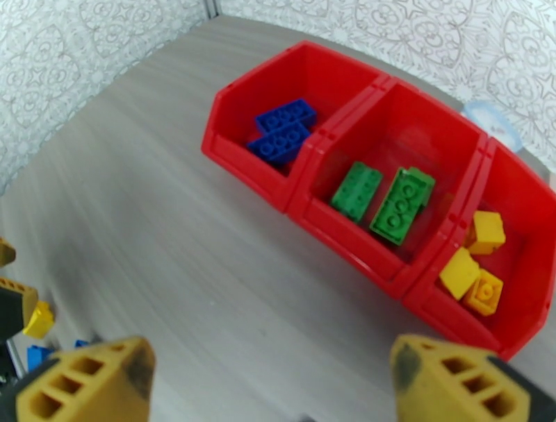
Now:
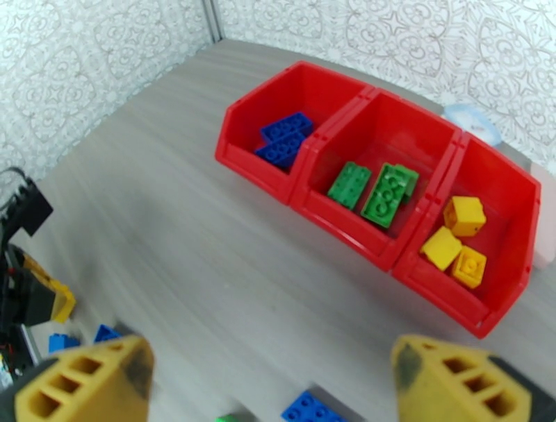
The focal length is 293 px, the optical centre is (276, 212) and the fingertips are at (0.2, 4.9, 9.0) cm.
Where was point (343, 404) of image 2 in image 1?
out of view
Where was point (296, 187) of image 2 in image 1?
[295, 193]
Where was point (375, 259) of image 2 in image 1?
[384, 284]
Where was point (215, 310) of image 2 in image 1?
[198, 331]
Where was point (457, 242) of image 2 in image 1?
[475, 266]
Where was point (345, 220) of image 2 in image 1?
[351, 236]
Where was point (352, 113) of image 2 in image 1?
[365, 107]
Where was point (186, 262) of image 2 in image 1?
[167, 273]
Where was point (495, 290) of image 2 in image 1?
[510, 322]
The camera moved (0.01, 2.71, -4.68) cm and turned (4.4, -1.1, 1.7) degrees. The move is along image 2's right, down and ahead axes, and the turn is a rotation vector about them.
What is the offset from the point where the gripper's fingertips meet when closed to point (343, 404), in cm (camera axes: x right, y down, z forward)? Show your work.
Match in image 1: out of view, so can't triangulate
Depth by eye ≈ 21.0 cm
Right of the camera ≈ 6.1 cm
Down from the camera ≈ 17.1 cm
Offset = (right, down, depth) − fingertips = (6.1, 17.1, 21.0) − (0.2, 4.9, 9.0) = (5.9, 12.2, 12.0) cm
Is that point where the fingertips would close? no
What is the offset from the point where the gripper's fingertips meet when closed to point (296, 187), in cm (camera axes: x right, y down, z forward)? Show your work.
Match in image 1: (295, 193)
Lens distortion: small
With the camera's turn undone = (295, 193) rotated by (-4.4, 1.1, -1.7) degrees = (300, 215)
Parallax in y = 215 − 187 = 28 px
Pixels from centre = 215 − 212 = 3 px
Depth = (focal length × move down − pixels from centre × move ahead) ÷ parallax = (293 × 2.71 − 3 × (-4.68)) ÷ 28 = (794.03 − (-14.04)) ÷ 28 = 808.07 ÷ 28 = 28.9 cm
Right of the camera = (x − centre x) × depth ÷ focal length = (296 − 276) × 28.9 ÷ 293 = 2.0 cm
Down from the camera = (y − centre y) × depth ÷ focal length = (187 − 212) × 28.9 ÷ 293 = -2.5 cm
Offset = (right, down, depth) − fingertips = (2.0, -2.5, 28.9) − (0.2, 4.9, 9.0) = (1.8, -7.4, 19.9) cm
Is that point where the fingertips would close? no
